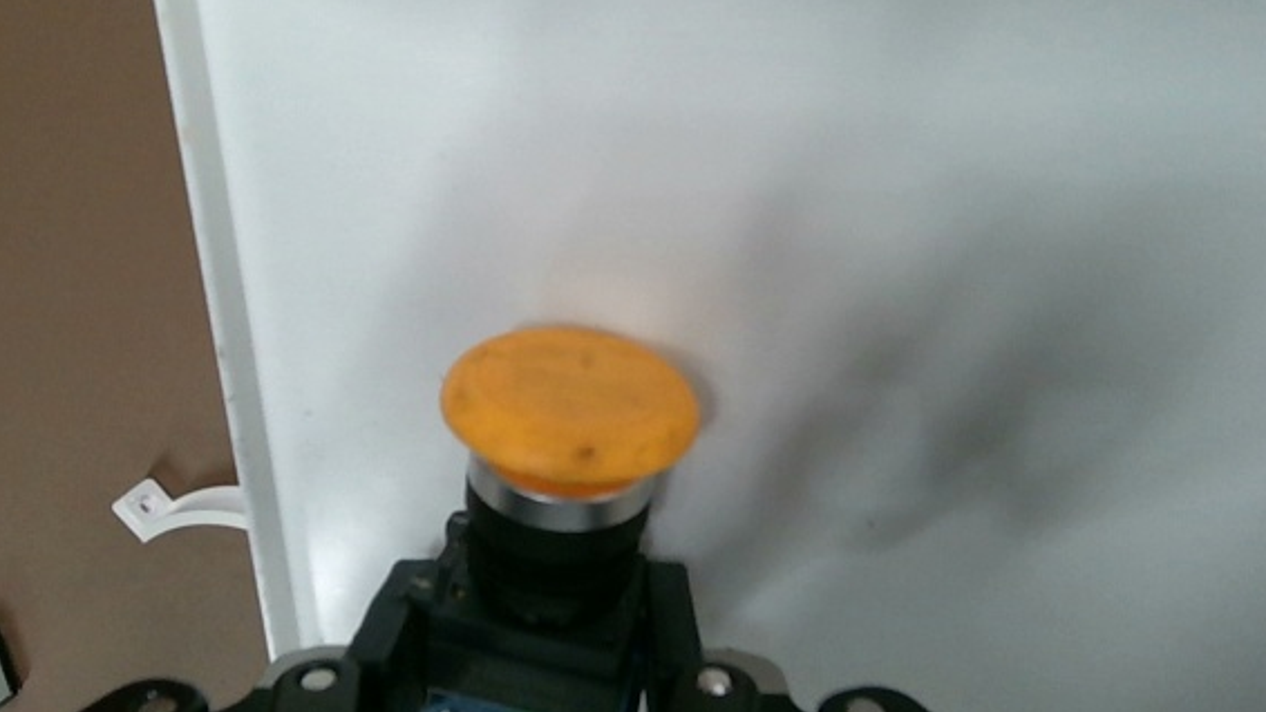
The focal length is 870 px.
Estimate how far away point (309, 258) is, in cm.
15.8
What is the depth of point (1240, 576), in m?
0.136
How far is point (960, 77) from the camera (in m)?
0.120
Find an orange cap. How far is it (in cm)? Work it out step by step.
Position in the image: (578, 413)
Opposite edges: (443, 413), (698, 413)
Size in pixels = 698 − 443 = 255 px
Real size ≈ 3.8 cm
Depth = focal length × real size / size in pixels = 870 × 3.8 / 255 = 13.0 cm
